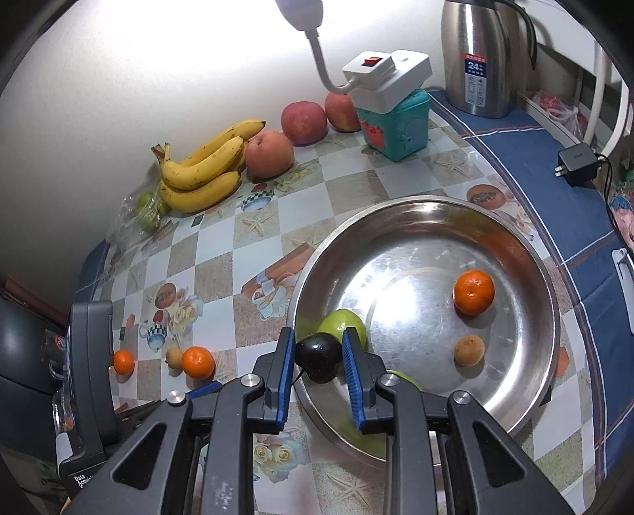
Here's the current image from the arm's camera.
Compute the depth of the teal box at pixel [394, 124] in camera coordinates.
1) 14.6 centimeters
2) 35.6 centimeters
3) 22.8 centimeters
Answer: 3)
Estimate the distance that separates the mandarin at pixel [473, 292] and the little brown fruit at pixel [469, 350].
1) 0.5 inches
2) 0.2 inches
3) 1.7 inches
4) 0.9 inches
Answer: 3)
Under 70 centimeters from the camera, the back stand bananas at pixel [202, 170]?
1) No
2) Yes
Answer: 2)
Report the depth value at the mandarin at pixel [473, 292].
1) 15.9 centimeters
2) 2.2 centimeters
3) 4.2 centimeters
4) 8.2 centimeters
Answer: 1)
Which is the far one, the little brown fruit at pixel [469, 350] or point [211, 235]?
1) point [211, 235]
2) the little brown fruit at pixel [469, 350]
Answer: 1)
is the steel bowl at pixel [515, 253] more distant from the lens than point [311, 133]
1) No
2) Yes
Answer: 1)
